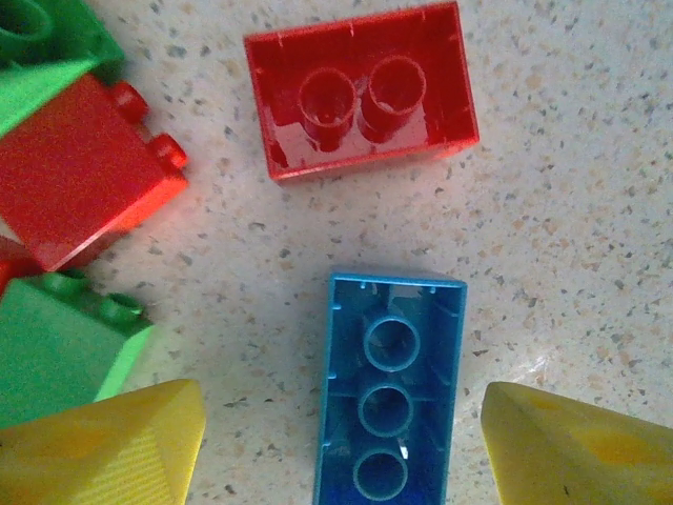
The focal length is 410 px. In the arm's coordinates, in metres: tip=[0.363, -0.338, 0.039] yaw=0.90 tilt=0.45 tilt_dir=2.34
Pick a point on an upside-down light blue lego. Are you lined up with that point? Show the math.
Upside-down light blue lego: pixel (391, 404)
Spot straight below the gripper: (340, 391)
Gap right in the picture ≈ 0.013 m
Gap up in the picture ≈ -0.004 m
Picture right, in the arm's axes = (cos(yaw), sin(yaw)) = (cos(0.90), sin(0.90)) = (0.622, 0.783)
Picture up, in the arm's axes = (-sin(yaw), cos(yaw)) = (-0.783, 0.622)
Move = gap right × picture right + gap up × picture up = 0.013 × (0.622, 0.783) + (-0.004) × (-0.783, 0.622) = (0.011, 0.008) m
Goal = tip + move = (0.363, -0.338) + (0.011, 0.008) = (0.374, -0.330) m
Distance to move = √(0.011² + 0.008²) = 0.014 m
Lined up (within 0.02 m)? 0.014 < 0.02, so yes
